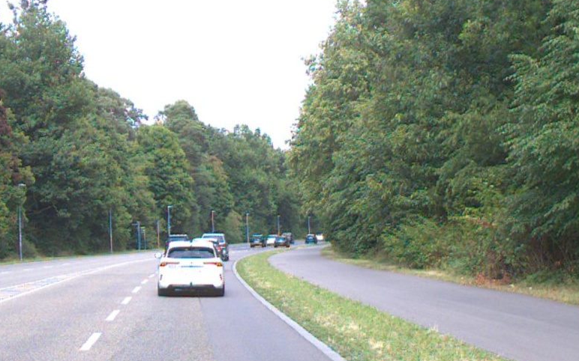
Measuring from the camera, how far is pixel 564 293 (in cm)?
2624

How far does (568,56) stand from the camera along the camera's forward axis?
2954 centimetres

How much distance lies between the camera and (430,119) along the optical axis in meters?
45.4

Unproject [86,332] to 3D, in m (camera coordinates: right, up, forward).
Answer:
(-3.24, -2.30, 19.08)

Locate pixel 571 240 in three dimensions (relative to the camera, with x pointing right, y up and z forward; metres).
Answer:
(7.26, -1.47, 31.69)

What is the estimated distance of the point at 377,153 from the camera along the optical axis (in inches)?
2053

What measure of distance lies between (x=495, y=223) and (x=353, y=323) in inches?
562

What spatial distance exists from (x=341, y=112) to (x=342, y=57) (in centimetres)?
355

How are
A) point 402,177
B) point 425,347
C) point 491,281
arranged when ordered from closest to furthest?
point 425,347
point 491,281
point 402,177

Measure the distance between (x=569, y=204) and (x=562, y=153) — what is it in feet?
4.00

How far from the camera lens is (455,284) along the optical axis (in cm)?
3223

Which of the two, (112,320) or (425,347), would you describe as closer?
(425,347)

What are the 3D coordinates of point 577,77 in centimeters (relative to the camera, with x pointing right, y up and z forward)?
(662, 225, 2849)

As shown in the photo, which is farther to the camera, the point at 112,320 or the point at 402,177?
the point at 402,177

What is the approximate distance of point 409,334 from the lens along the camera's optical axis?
1776 cm

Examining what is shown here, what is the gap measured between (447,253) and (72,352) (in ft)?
91.2

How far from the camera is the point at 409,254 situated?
4640cm

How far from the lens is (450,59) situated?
51.2 meters

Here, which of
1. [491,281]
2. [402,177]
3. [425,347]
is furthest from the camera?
[402,177]

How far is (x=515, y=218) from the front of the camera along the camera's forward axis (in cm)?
3033

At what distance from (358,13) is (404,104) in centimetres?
3054

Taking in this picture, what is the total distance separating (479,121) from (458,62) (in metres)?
6.49
